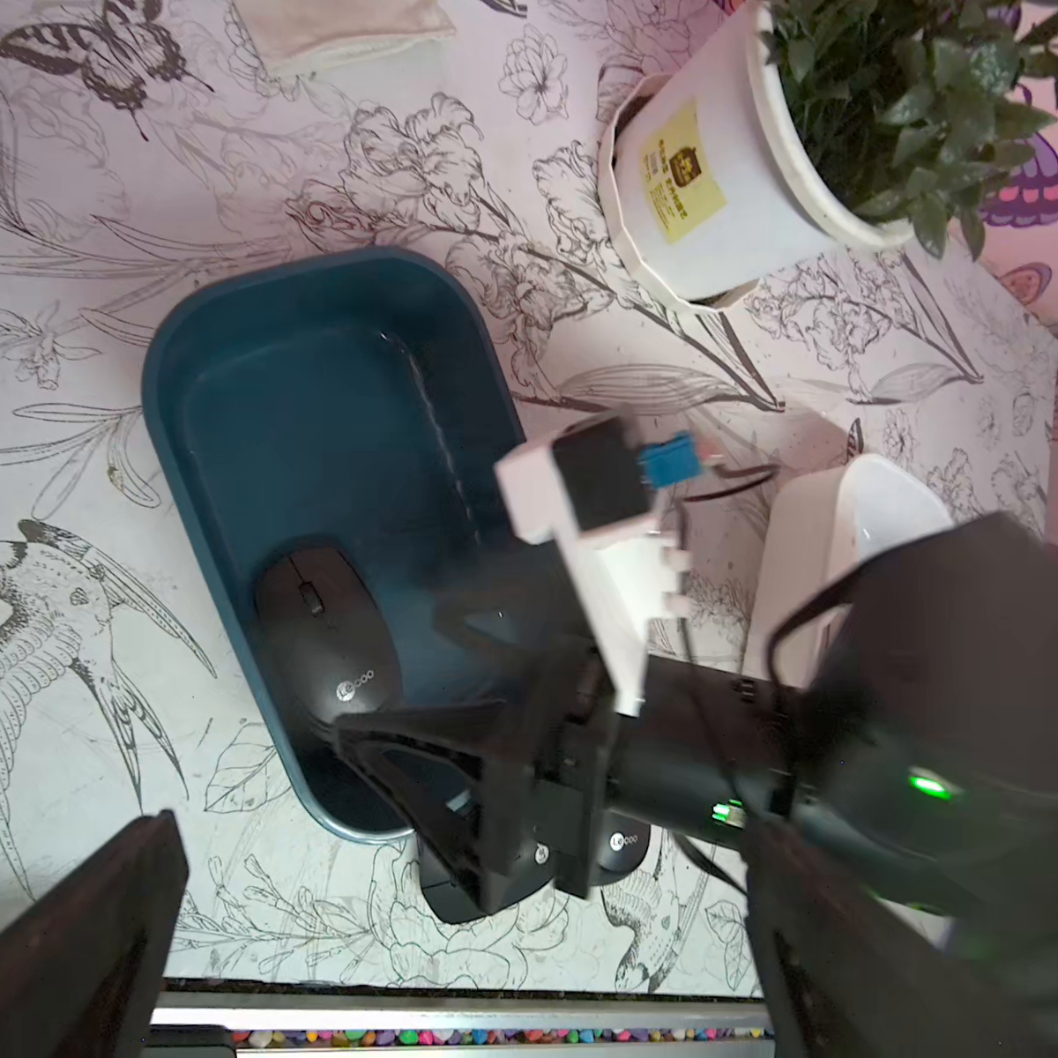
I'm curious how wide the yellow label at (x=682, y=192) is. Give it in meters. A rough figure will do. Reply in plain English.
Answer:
The true width of the yellow label at (x=682, y=192) is 0.04 m.
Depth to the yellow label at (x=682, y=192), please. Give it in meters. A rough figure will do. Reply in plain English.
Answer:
Looking through the camera, the yellow label at (x=682, y=192) is about 0.37 m away.
